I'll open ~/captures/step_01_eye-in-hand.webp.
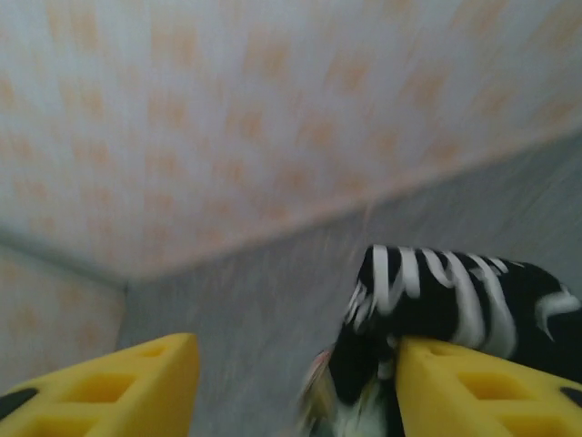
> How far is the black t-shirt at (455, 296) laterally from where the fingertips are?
0.038 m right.
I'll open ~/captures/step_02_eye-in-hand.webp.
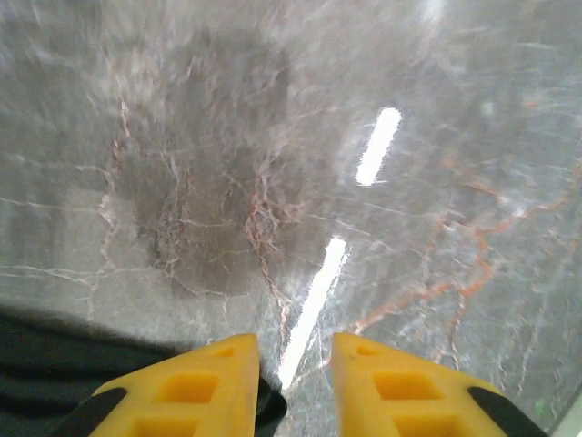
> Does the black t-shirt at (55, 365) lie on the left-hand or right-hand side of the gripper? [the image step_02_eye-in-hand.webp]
Left.
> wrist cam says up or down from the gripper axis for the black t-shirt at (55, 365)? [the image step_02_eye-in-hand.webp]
Down.
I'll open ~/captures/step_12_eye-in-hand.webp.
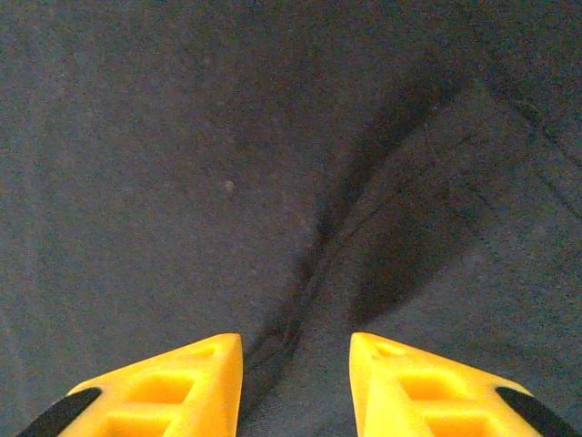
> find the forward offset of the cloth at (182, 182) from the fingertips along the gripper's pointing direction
0.057 m.
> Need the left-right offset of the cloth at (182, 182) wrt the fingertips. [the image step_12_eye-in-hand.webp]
0.043 m left.
